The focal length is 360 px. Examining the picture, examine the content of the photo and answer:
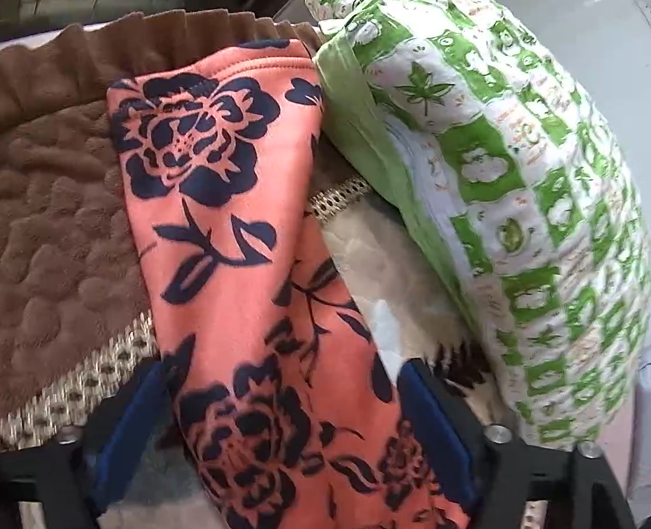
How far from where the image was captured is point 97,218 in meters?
0.10

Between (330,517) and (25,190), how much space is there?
179mm

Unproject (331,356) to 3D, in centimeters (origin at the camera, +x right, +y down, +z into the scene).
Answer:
(0.3, 4.2, 15.8)

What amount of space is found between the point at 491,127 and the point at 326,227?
0.10 m

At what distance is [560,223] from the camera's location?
167mm

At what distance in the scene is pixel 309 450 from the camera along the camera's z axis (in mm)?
136

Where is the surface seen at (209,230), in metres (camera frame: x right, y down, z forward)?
(-0.042, -0.013, 0.125)

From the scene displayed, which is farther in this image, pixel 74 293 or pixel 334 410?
pixel 334 410

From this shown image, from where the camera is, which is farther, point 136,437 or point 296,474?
point 296,474

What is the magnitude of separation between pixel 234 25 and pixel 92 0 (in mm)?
429

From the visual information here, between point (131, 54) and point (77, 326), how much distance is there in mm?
108

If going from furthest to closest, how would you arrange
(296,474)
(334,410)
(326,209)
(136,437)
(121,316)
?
1. (326,209)
2. (334,410)
3. (296,474)
4. (121,316)
5. (136,437)

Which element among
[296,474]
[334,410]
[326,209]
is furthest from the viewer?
[326,209]

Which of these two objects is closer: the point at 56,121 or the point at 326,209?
the point at 56,121

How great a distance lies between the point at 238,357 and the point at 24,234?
0.08 m

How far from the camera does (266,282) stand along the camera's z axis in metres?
0.13

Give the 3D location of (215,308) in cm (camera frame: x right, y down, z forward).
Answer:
(-3.8, 1.5, 11.9)

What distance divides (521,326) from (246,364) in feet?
0.62

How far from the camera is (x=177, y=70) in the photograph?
12.9 centimetres

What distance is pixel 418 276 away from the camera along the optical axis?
0.22m

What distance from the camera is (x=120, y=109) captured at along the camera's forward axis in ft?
0.35

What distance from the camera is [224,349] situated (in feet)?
0.38

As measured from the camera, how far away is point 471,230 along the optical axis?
0.19m
